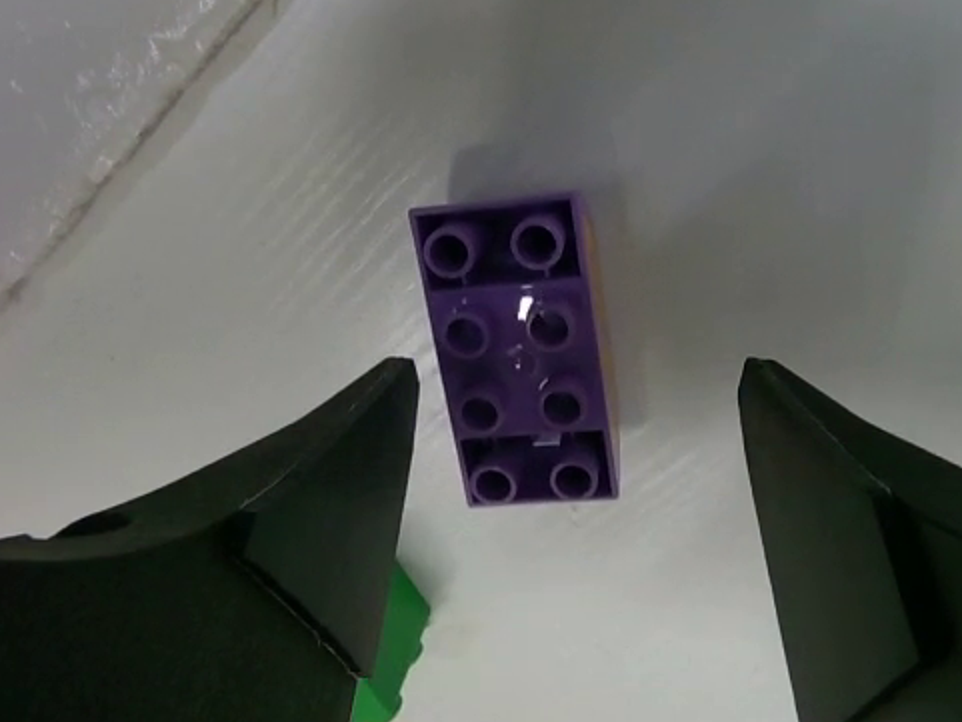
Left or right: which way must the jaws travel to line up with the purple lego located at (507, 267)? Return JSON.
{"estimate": "left"}
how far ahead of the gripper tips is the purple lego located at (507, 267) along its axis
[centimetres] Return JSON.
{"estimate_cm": 1.4}
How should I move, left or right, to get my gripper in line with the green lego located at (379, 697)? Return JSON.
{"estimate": "left"}
